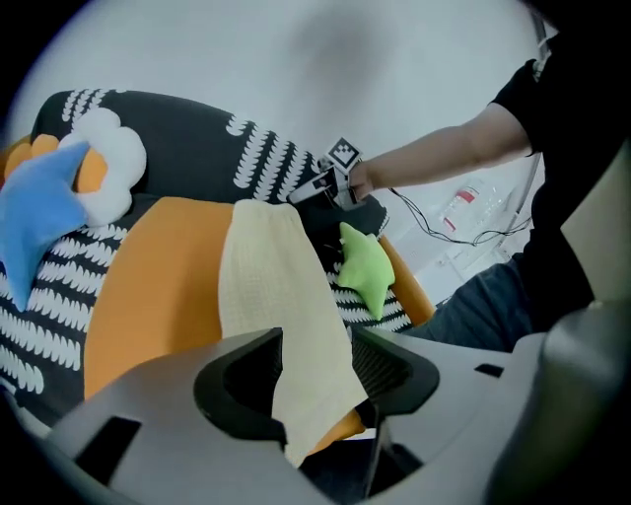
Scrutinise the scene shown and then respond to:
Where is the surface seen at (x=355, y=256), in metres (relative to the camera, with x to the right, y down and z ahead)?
(0.136, 0.011, 0.505)

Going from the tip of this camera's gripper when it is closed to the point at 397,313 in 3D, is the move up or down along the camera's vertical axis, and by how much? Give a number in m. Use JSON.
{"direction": "down", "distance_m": 0.205}

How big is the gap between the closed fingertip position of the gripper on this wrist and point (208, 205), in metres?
0.311

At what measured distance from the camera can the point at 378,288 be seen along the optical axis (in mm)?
491

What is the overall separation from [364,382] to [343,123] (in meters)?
0.616

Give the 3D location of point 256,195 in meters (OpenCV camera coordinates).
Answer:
(-0.172, -0.169, 0.400)

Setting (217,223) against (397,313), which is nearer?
(217,223)

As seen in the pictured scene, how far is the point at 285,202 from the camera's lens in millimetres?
446

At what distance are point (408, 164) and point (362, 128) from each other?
292 millimetres

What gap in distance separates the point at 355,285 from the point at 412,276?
34.5 cm

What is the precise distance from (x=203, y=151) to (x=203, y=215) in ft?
0.706

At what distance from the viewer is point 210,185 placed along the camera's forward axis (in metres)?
0.333

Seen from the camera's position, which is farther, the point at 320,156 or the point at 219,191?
the point at 320,156

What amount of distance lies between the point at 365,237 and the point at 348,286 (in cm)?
20.7

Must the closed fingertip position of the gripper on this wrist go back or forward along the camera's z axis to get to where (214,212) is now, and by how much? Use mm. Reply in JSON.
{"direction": "forward", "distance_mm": 135}

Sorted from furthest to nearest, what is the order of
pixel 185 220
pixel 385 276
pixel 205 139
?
1. pixel 385 276
2. pixel 205 139
3. pixel 185 220

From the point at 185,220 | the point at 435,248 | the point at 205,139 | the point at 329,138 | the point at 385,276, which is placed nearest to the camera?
the point at 185,220

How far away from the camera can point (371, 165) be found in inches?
12.48

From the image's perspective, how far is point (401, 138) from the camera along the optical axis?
47.5 centimetres

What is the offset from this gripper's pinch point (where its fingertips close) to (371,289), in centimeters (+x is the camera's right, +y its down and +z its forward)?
(18.3, 7.0, 38.1)

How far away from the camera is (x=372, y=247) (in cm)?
54.1

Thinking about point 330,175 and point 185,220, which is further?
point 330,175

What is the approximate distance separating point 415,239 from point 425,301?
569 millimetres

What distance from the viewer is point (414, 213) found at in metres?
0.870

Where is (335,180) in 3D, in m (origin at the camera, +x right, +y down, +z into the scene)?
(0.042, -0.154, 0.295)

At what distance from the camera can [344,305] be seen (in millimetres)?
474

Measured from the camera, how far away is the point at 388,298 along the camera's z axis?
60.1cm
